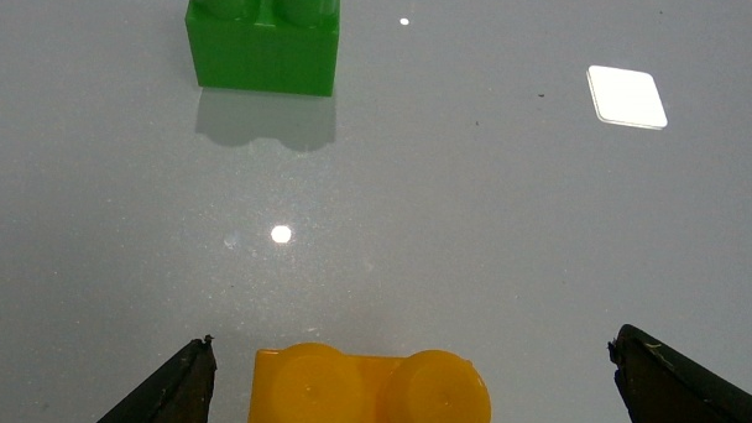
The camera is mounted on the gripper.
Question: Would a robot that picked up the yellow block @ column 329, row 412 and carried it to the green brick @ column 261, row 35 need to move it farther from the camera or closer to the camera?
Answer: Farther.

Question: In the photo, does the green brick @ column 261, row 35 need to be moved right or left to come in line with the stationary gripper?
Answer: Right.

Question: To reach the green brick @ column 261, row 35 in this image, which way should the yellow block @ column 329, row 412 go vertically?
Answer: Up.

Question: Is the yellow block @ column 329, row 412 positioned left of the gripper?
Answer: Yes.

